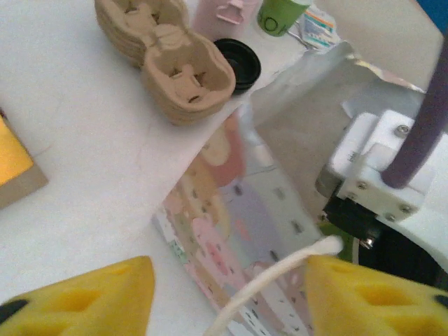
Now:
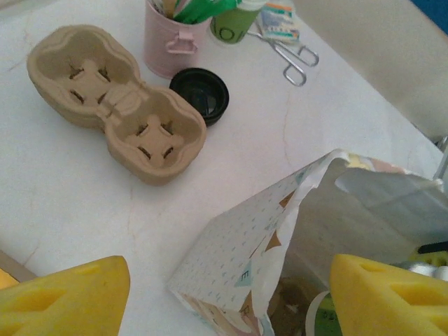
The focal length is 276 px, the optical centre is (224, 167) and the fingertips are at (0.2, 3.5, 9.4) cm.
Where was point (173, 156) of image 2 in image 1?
[197, 100]
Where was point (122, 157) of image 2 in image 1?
[152, 82]
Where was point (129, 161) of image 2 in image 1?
[158, 85]
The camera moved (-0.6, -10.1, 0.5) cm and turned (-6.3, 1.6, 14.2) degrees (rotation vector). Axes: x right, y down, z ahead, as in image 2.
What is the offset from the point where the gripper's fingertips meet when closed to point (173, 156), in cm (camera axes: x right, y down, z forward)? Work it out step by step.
Match in image 1: (197, 100)
Lens distortion: small
Without the rotation = (197, 100) rotated by (6.3, -1.6, -14.2) degrees = (168, 77)
Shift in y = 77 − 156 = -79 px
Pixels from centre = 77 − 167 = -90 px
Depth = (focal length × move down − pixels from centre × move ahead) ÷ shift = (276 × (-10.1) − (-90) × 0.5) ÷ (-79) = (-2787.6 − (-45)) ÷ (-79) = -2742.6 ÷ (-79) = 34.7 cm
Right of the camera = (x − centre x) × depth ÷ focal length = (173 − 224) × 34.7 ÷ 276 = -6.4 cm
Down from the camera = (y − centre y) × depth ÷ focal length = (156 − 167) × 34.7 ÷ 276 = -1.4 cm
From the fingertips = (right, down, depth) − fingertips = (-6.4, -1.4, 34.7) − (0.2, 3.5, 9.4) = (-6.6, -4.9, 25.3) cm
Would closing now pinch that exact spot? no
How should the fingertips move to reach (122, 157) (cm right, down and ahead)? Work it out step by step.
Match in image 1: (152, 82)
Lens distortion: small
Without the rotation = (152, 82) rotated by (6.3, -1.6, -14.2) degrees = (117, 69)
Shift in y = 69 − 157 = -88 px
Pixels from centre = 69 − 167 = -98 px
Depth = (focal length × move down − pixels from centre × move ahead) ÷ shift = (276 × (-10.1) − (-98) × 0.5) ÷ (-88) = (-2787.6 − (-49)) ÷ (-88) = -2738.6 ÷ (-88) = 31.1 cm
Right of the camera = (x − centre x) × depth ÷ focal length = (122 − 224) × 31.1 ÷ 276 = -11.5 cm
Down from the camera = (y − centre y) × depth ÷ focal length = (157 − 167) × 31.1 ÷ 276 = -1.1 cm
From the fingertips = (right, down, depth) − fingertips = (-11.5, -1.1, 31.1) − (0.2, 3.5, 9.4) = (-11.7, -4.6, 21.7) cm
Would closing now pinch that exact spot? no
